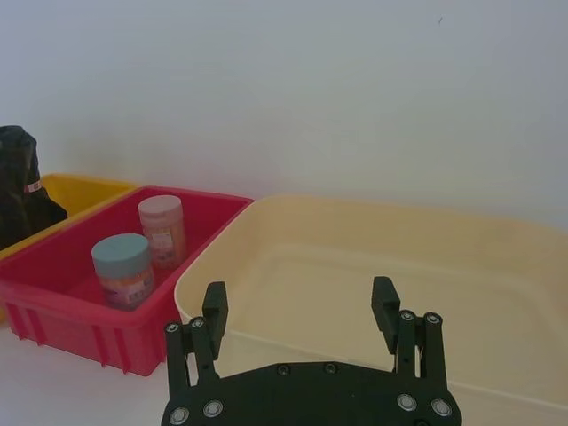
> The spot at <241, 98> or the spot at <447, 114>, farther from camera?
1) the spot at <241, 98> 2) the spot at <447, 114>
1
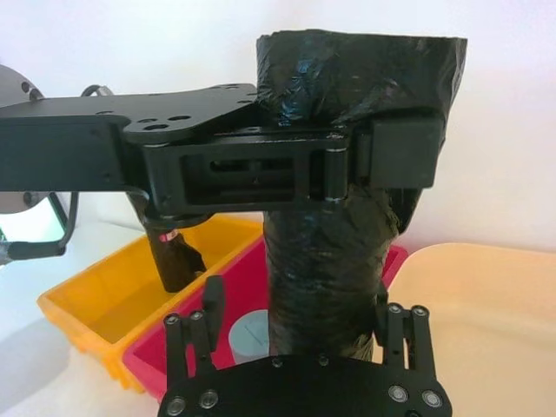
> The roll at pixel <327, 261> or the spot at <253, 348>, farther from camera?
1) the roll at pixel <327, 261> 2) the spot at <253, 348>
2
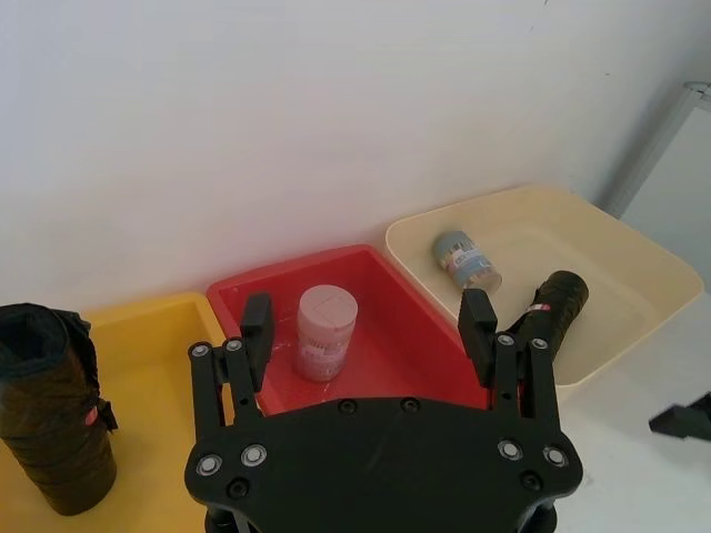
> The spot at <322, 162> or the beige tub at pixel <622, 240>, farther from camera?
1) the spot at <322, 162> 2) the beige tub at pixel <622, 240>
2
